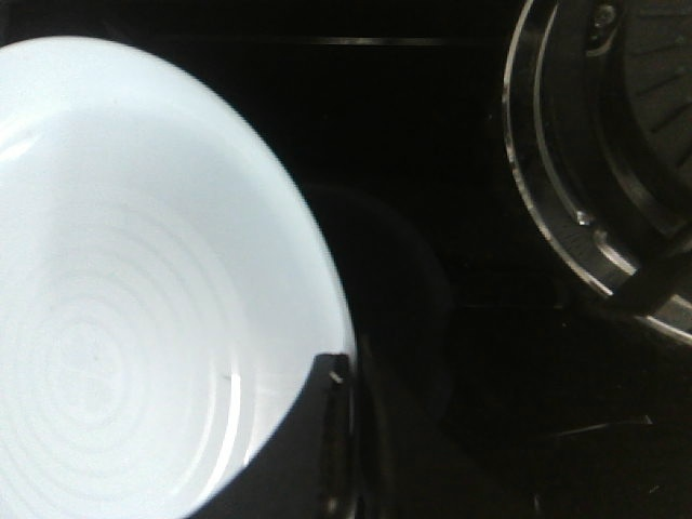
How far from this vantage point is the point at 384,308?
20.7cm

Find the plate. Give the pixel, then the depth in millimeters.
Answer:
[118, 292], 143 millimeters

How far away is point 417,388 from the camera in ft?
0.659

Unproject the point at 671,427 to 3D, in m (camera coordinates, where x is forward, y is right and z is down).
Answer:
(0.176, 0.108, 0.059)

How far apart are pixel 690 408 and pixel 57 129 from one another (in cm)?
20.9

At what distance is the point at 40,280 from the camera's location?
0.147 metres

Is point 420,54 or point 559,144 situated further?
point 420,54

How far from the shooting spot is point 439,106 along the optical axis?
0.687 ft

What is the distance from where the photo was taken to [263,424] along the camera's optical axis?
13.2 centimetres

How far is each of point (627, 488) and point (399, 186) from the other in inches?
5.14

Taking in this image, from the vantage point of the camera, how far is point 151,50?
251 mm

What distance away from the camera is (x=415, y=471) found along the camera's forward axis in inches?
2.77

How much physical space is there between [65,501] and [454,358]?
131 mm

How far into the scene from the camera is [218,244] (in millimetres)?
136

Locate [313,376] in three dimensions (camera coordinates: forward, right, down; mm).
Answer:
(100, -6, 24)

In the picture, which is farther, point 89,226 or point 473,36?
point 473,36

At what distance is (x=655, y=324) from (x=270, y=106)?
0.169 meters

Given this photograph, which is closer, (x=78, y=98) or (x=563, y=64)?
(x=78, y=98)
